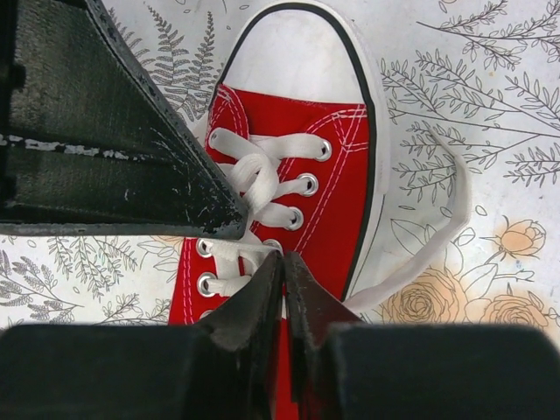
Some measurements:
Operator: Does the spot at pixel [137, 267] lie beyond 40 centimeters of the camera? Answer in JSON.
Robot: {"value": false}
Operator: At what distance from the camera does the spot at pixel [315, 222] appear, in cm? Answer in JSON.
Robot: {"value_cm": 15.7}
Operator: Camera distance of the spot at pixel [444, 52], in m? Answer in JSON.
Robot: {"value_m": 0.190}
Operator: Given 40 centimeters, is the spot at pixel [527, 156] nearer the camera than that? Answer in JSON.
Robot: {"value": true}
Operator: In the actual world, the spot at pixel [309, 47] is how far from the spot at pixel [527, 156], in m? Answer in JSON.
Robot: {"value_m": 0.114}
